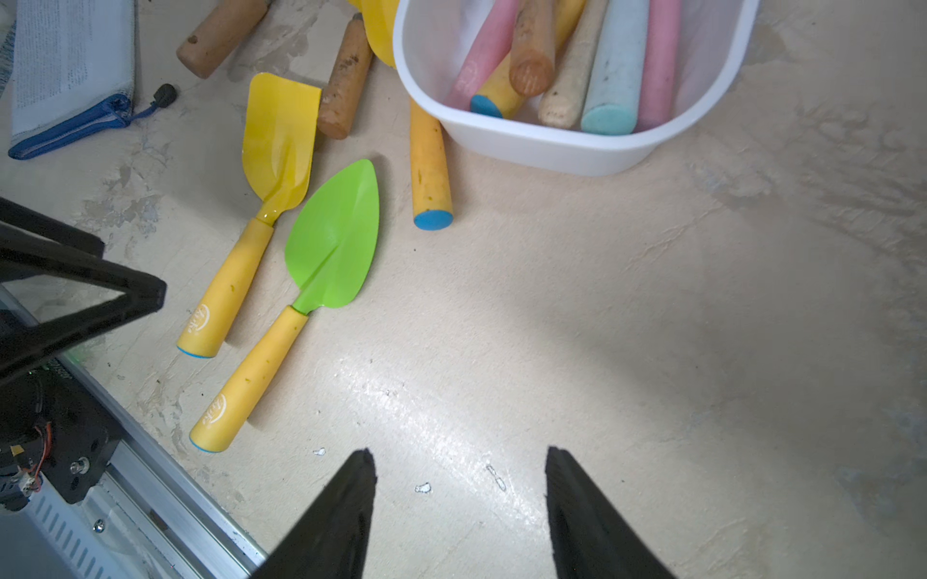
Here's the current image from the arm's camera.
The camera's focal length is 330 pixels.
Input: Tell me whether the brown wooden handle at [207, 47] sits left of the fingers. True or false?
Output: True.
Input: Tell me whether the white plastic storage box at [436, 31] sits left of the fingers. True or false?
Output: True.
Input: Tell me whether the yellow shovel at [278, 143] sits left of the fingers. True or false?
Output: True.
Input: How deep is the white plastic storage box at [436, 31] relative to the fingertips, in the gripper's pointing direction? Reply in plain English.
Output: In the pointing direction, the distance still to close between the jaws and the white plastic storage box at [436, 31] is 18.0 centimetres.
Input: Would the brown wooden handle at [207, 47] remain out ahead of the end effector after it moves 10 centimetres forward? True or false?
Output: True.
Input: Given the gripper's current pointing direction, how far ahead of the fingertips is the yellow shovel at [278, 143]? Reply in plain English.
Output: The fingertips would draw level with the yellow shovel at [278, 143] after a forward move of 20.8 centimetres.
